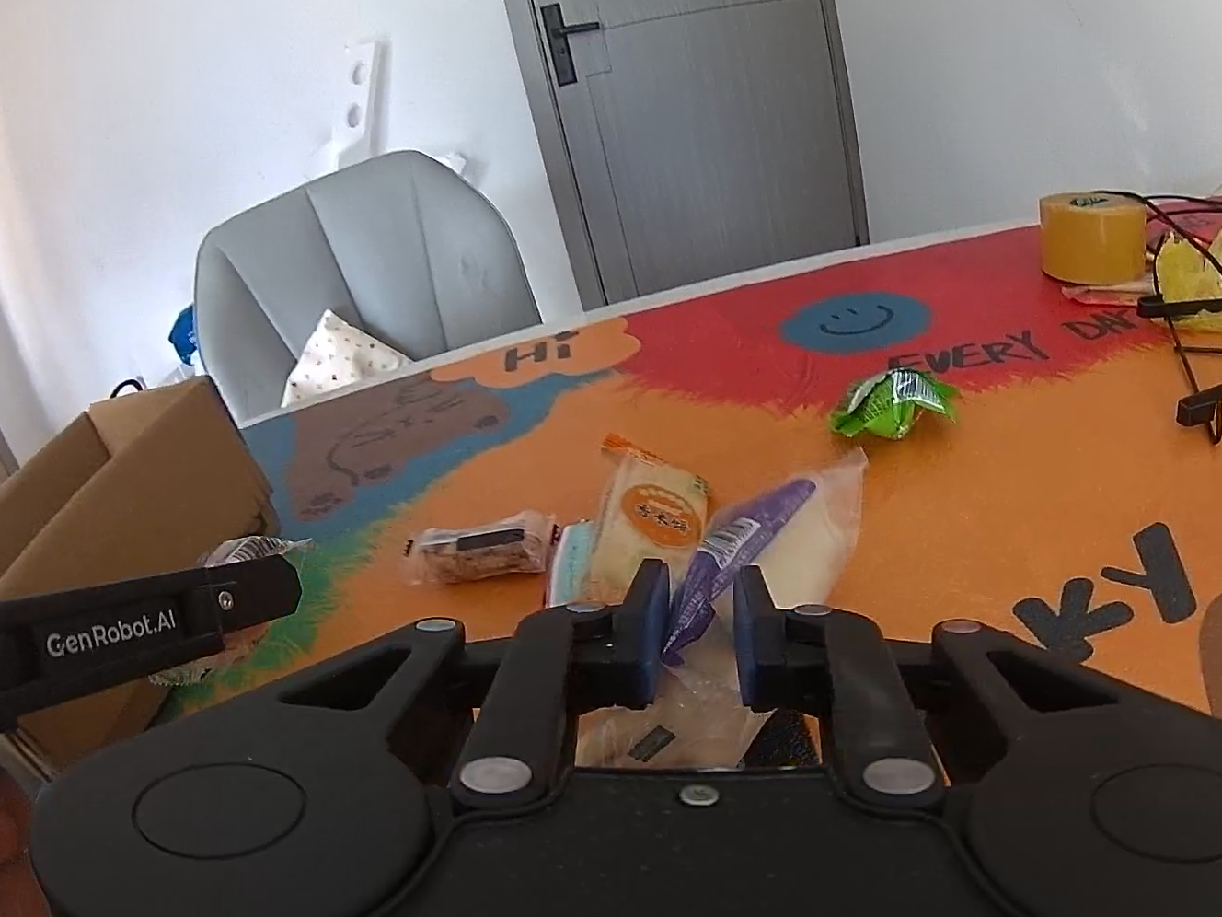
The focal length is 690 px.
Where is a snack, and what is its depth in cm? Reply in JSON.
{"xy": [881, 405], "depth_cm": 28.0}
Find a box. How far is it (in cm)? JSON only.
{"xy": [144, 480], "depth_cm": 22.7}
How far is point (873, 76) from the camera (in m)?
1.547
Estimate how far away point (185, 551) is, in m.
0.242
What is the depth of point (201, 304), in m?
0.685
